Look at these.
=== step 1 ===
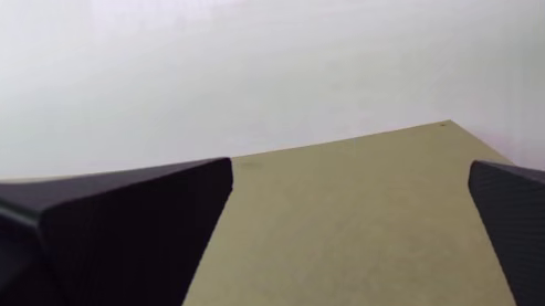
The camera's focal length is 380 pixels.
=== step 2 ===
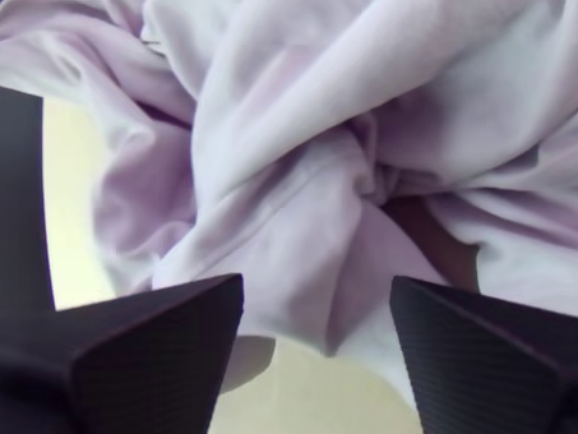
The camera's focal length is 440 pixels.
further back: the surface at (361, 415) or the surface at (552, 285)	the surface at (361, 415)
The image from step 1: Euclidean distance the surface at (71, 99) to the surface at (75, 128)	49 mm
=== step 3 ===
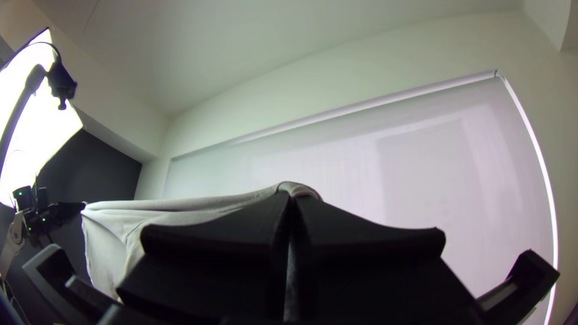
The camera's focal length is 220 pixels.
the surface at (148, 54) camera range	985 mm
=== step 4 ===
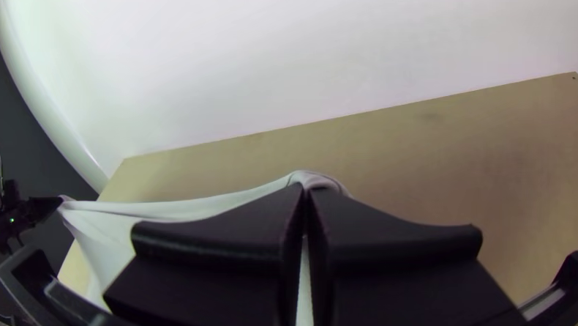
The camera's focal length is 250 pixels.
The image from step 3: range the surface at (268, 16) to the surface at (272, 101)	393 mm
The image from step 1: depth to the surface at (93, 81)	575 mm
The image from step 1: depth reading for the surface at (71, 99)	586 mm
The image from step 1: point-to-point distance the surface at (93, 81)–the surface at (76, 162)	153 mm
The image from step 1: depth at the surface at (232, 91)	578 mm
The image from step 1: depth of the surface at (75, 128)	602 mm
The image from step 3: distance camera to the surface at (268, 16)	793 mm
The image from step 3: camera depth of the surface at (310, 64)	953 mm
